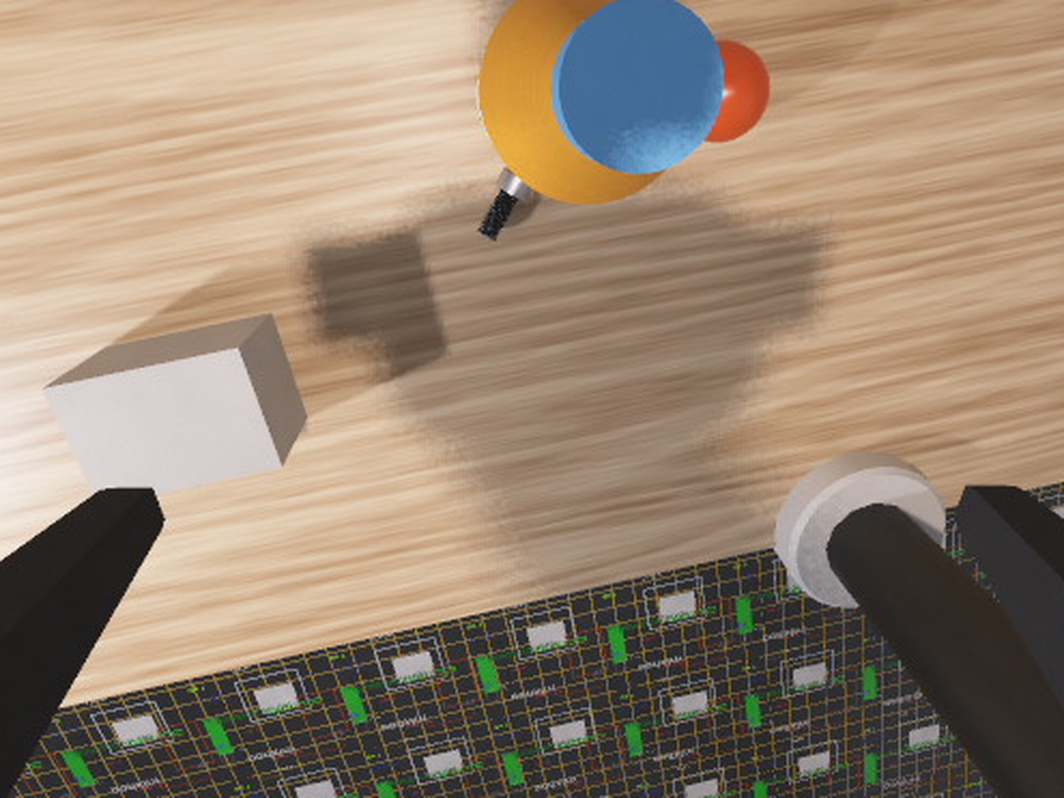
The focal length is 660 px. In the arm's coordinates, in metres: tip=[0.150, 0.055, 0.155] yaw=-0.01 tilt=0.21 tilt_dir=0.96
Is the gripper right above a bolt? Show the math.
Bolt: pixel (504, 203)
Spot straight below the gripper: (495, 215)
Offset right in the picture ≈ 0.004 m
Offset up in the picture ≈ 0.006 m
Picture right, in the arm's axes = (cos(yaw), sin(yaw)) = (cos(-0.01), sin(-0.01)) = (1.000, -0.010)
Picture up, in the arm's axes = (-sin(yaw), cos(yaw)) = (0.010, 1.000)
Move = offset right × picture right + offset up × picture up = 0.004 × (1.000, -0.010) + 0.006 × (0.010, 1.000) = (0.004, 0.006) m
Goal = tip + move = (0.150, 0.055) + (0.004, 0.006) = (0.154, 0.061) m
Distance to move = √(0.004² + 0.006²) = 0.007 m
Lined up (within 0.02 m)? 0.007 < 0.02, so yes
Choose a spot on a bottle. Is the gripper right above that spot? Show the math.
Bottle: pixel (607, 87)
Spot straight below the gripper: (495, 215)
Offset right in the picture ≈ 0.016 m
Offset up in the picture ≈ 0.048 m
Picture right, in the arm's axes = (cos(yaw), sin(yaw)) = (cos(-0.01), sin(-0.01)) = (1.000, -0.010)
Picture up, in the arm's axes = (-sin(yaw), cos(yaw)) = (0.010, 1.000)
Move = offset right × picture right + offset up × picture up = 0.016 × (1.000, -0.010) + 0.048 × (0.010, 1.000) = (0.016, 0.048) m
Goal = tip + move = (0.150, 0.055) + (0.016, 0.048) = (0.166, 0.103) m
Distance to move = √(0.016² + 0.048²) = 0.051 m
Lined up (within 0.02 m)? 0.051 ≥ 0.02, so no
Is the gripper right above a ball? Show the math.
Ball: pixel (740, 91)
Spot straight below the gripper: (495, 215)
Offset right in the picture ≈ 0.095 m
Offset up in the picture ≈ 0.050 m
Picture right, in the arm's axes = (cos(yaw), sin(yaw)) = (cos(-0.01), sin(-0.01)) = (1.000, -0.010)
Picture up, in the arm's axes = (-sin(yaw), cos(yaw)) = (0.010, 1.000)
Move = offset right × picture right + offset up × picture up = 0.095 × (1.000, -0.010) + 0.050 × (0.010, 1.000) = (0.096, 0.049) m
Goal = tip + move = (0.150, 0.055) + (0.096, 0.049) = (0.246, 0.104) m
Distance to move = √(0.096² + 0.049²) = 0.108 m
Lined up (within 0.02 m)? 0.108 ≥ 0.02, so no
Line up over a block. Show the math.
Block: pixel (181, 407)
Spot straight below the gripper: (495, 215)
Offset right in the picture ≈ -0.126 m
Offset up in the picture ≈ -0.066 m
Picture right, in the arm's axes = (cos(yaw), sin(yaw)) = (cos(-0.01), sin(-0.01)) = (1.000, -0.010)
Picture up, in the arm's axes = (-sin(yaw), cos(yaw)) = (0.010, 1.000)
Move = offset right × picture right + offset up × picture up = -0.126 × (1.000, -0.010) + (-0.066) × (0.010, 1.000) = (-0.127, -0.065) m
Goal = tip + move = (0.150, 0.055) + (-0.127, -0.065) = (0.023, -0.010) m
Distance to move = √((-0.127)² + (-0.065)²) = 0.143 m
Lined up before moving (within 0.02 m)? 0.143 ≥ 0.02, so no
